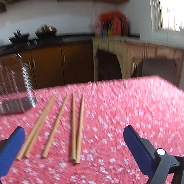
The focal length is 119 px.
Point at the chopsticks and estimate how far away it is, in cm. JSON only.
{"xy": [55, 125], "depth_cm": 28.0}
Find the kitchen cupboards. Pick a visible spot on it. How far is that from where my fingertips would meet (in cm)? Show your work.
Where the fingertips would meet: at (75, 127), depth ≈ 12.9 cm
Kitchen cupboards: at (46, 65), depth ≈ 139.9 cm
Ahead = object depth - fingertip depth = 139.9 - 12.9 = 127.0 cm
Right of the fingertips ≈ -34.9 cm
Down from the fingertips ≈ -39.4 cm
Distance = sqrt(ahead^2 + right^2 + down^2) = sqrt(127.0^2 + (-34.9)^2 + (-39.4)^2) = 137.5 cm
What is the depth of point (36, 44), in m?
1.335
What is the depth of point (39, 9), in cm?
148.2
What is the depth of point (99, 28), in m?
1.715
